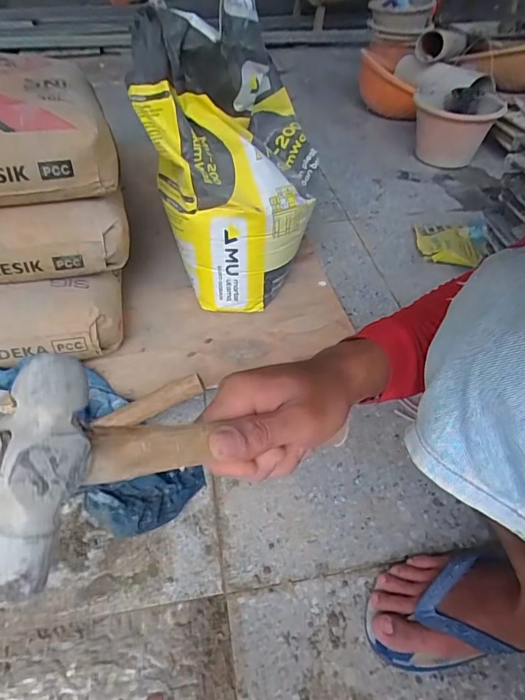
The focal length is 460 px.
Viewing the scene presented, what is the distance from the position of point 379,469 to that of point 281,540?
0.18 metres

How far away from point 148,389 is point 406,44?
5.547 ft

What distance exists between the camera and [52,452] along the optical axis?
0.591 feet

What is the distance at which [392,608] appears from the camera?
51.4 centimetres

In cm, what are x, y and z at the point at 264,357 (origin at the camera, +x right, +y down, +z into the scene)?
(0.4, 1.3, 79.9)

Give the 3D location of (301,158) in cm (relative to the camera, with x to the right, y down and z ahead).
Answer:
(7.4, -36.1, 86.9)

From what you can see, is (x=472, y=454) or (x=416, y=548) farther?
(x=416, y=548)

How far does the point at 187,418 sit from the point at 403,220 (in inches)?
29.22

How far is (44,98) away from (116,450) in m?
0.67

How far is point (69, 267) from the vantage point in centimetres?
71.0

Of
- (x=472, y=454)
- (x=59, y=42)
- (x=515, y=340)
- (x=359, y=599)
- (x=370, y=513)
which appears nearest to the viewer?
(x=515, y=340)

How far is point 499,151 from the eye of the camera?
4.220ft

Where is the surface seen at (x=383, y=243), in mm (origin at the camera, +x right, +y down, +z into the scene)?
(280, -246, 1062)

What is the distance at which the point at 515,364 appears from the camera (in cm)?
24.4

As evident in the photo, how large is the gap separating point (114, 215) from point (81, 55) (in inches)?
70.97

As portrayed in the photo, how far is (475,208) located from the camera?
1.16 metres

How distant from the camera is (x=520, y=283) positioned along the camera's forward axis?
248 mm

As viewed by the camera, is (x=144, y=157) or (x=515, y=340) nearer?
(x=515, y=340)

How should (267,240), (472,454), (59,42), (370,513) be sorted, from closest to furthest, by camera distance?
1. (472,454)
2. (370,513)
3. (267,240)
4. (59,42)

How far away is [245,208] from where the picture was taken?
768mm

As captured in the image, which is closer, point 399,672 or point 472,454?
point 472,454

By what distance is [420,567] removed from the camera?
541 millimetres

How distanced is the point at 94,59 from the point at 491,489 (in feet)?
7.72
